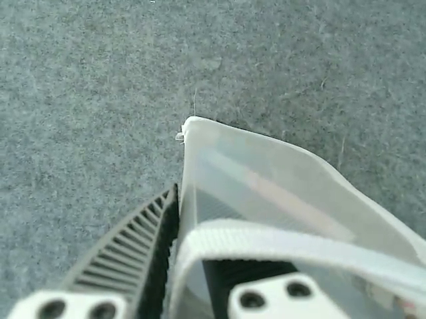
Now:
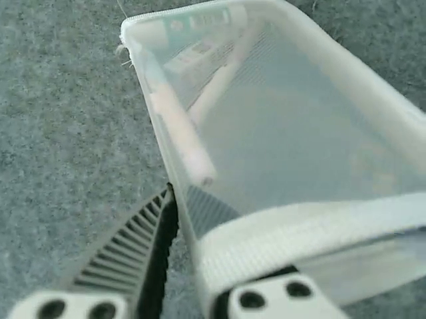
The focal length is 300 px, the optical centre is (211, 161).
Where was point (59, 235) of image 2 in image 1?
[78, 254]
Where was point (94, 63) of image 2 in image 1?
[137, 107]
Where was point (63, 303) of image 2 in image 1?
on the gripper
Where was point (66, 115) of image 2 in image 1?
[105, 147]
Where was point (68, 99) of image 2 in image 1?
[109, 133]
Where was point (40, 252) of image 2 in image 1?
[56, 271]
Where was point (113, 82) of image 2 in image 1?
[151, 123]
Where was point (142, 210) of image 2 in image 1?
on the gripper
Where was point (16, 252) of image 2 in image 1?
[34, 268]
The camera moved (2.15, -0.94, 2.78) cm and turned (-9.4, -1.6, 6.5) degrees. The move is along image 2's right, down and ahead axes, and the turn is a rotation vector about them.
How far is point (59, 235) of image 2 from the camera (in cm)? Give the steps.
In image 1: (78, 254)
Lens distortion: small
With the camera's turn undone = (78, 254) rotated by (9.4, 1.6, -6.5) degrees = (101, 215)
Parallax in x = 101 - 59 = 42 px
Pixels from centre = 101 - 211 = -110 px
Depth = (focal length * move right - pixels from centre * move ahead) / parallax = (300 * 2.15 - (-110) * 2.78) / 42 = (645 - (-305.8)) / 42 = 950.8 / 42 = 22.6 cm
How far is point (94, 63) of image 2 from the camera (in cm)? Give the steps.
In image 1: (137, 107)
Lens distortion: small
With the camera's turn undone = (137, 107) rotated by (9.4, 1.6, -6.5) degrees = (134, 64)
Parallax in x = 134 - 94 = 40 px
Pixels from centre = 134 - 211 = -77 px
Depth = (focal length * move right - pixels from centre * move ahead) / parallax = (300 * 2.15 - (-77) * 2.78) / 40 = (645 - (-214.06)) / 40 = 859.06 / 40 = 21.5 cm
